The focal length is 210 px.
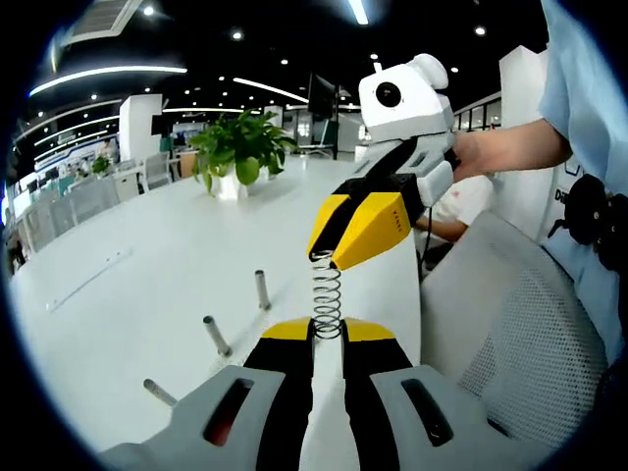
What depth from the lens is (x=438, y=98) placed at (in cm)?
11.9

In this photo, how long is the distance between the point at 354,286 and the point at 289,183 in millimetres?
658

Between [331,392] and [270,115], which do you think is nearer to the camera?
[331,392]

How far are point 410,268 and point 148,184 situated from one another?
10.329 feet

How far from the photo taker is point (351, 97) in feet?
16.939

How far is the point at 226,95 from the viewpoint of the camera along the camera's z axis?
4744 mm

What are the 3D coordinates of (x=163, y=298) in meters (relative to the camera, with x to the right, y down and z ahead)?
(-0.241, 0.105, 0.235)

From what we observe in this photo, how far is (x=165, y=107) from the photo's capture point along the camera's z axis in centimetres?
372.6

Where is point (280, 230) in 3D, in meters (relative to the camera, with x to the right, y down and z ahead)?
(-0.095, 0.001, 0.468)

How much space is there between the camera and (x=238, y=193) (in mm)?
653

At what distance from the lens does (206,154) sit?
1.904 ft

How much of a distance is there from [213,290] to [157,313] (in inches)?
3.89

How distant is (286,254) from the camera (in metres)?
0.378

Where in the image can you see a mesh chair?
(530, 325)

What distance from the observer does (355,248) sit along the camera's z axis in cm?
10.2

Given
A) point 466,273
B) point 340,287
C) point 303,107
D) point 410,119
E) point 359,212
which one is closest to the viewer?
point 359,212

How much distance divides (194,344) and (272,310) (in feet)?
0.372

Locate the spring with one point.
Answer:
(326, 295)

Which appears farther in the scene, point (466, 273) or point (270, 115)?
point (270, 115)
